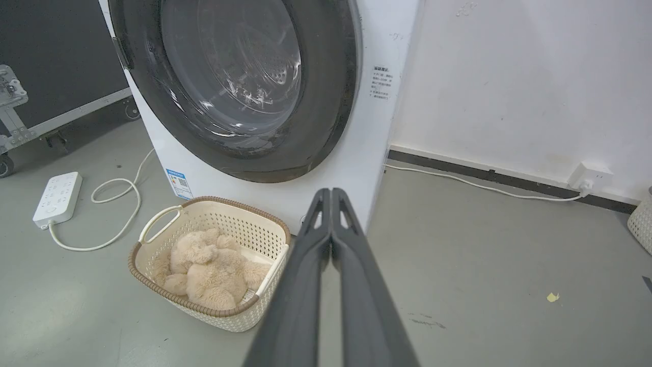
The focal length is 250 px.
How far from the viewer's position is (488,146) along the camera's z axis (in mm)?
903

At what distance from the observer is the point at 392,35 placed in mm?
339

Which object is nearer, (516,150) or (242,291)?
(242,291)

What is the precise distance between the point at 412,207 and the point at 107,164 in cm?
118.7

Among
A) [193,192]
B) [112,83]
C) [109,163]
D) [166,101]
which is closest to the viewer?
[166,101]

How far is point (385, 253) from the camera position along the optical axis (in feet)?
2.321

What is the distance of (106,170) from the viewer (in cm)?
94.9

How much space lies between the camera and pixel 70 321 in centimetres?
52.5

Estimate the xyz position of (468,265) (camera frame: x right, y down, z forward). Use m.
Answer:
(0.401, 0.237, 0.684)

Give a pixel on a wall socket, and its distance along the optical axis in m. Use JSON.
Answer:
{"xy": [591, 175], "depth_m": 0.800}

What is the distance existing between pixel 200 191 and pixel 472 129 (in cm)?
93.2

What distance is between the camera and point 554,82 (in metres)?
0.725

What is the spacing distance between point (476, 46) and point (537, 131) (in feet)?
1.185

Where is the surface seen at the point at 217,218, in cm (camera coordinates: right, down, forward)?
(-27.8, 10.0, 65.3)

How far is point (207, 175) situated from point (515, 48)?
37.57 inches

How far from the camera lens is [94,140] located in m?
1.119

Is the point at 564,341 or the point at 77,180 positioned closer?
the point at 564,341

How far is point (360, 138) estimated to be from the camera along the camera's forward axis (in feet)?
1.467
